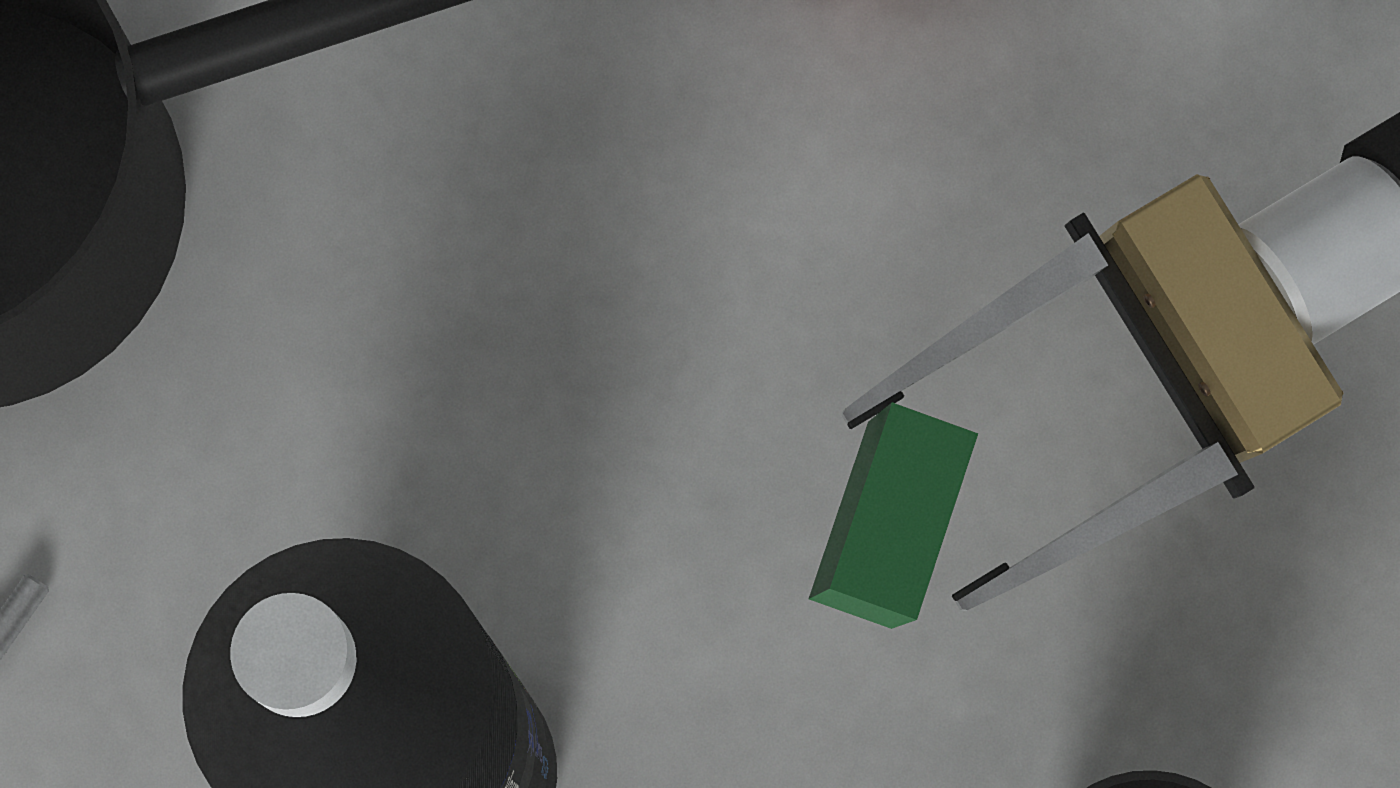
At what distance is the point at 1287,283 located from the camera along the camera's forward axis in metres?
0.913

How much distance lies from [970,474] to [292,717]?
37.6cm

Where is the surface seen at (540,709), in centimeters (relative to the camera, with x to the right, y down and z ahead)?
(-5.8, 11.5, 102.0)

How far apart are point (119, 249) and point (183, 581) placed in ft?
0.421

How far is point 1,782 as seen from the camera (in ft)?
3.344

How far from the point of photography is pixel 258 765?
75.7cm

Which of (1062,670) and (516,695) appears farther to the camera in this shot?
(1062,670)

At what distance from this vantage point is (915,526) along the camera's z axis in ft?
2.908

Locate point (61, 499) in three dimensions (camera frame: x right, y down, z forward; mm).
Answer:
(-239, 39, 1043)

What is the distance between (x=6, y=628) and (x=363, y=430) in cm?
14.9

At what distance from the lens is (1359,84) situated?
1.066 metres

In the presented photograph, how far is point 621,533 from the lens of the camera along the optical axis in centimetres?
103.4

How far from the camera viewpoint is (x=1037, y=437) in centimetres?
103.8

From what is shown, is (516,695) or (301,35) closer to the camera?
(516,695)

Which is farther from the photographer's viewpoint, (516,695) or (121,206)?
(121,206)

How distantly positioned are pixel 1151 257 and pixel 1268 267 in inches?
1.56

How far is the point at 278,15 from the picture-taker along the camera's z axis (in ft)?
3.195

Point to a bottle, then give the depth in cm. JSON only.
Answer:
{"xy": [356, 680], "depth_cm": 73.1}
